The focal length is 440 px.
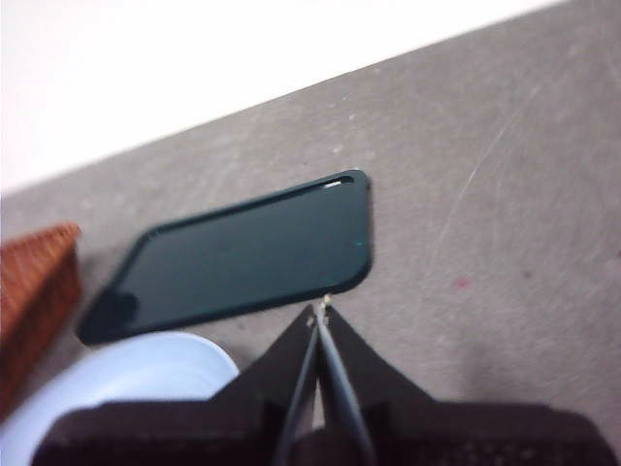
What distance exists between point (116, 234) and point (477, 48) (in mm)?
534

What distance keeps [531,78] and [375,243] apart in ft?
0.923

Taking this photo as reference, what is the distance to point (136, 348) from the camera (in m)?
0.316

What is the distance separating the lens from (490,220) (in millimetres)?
318

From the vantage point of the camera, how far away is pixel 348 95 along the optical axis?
2.102 feet

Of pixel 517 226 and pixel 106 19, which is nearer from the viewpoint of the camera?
pixel 517 226

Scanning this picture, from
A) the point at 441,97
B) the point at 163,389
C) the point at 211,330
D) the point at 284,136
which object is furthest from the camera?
the point at 284,136

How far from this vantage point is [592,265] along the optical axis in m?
0.257

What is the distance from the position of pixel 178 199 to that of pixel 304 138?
0.180 meters

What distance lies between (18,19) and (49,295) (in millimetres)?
587

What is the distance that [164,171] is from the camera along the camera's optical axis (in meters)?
0.667

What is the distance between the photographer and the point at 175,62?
745 mm

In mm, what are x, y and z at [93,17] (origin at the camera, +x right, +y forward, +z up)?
(-364, 712, 347)

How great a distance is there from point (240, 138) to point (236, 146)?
1.09 inches

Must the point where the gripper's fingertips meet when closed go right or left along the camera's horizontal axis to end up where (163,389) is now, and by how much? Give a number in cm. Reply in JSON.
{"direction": "left", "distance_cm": 10.8}

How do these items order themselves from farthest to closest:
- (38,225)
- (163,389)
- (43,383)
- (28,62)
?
(28,62) > (38,225) > (43,383) > (163,389)

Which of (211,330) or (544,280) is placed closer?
(544,280)

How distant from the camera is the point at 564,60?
47.6 centimetres

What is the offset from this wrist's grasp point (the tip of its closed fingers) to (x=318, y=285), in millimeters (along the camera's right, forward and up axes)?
(-1, 197, -10)

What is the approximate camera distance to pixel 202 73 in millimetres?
752

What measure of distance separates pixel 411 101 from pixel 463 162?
178mm

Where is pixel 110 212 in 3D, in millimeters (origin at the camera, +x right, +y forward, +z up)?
(-290, 613, 27)

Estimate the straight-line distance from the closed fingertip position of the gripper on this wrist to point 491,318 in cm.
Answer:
16.5

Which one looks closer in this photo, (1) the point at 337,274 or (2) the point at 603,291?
(2) the point at 603,291

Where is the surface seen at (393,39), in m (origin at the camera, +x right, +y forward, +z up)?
(0.120, 0.700, 0.307)

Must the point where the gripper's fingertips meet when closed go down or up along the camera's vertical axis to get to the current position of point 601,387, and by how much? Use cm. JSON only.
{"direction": "down", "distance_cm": 4.3}

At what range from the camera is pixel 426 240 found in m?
0.327
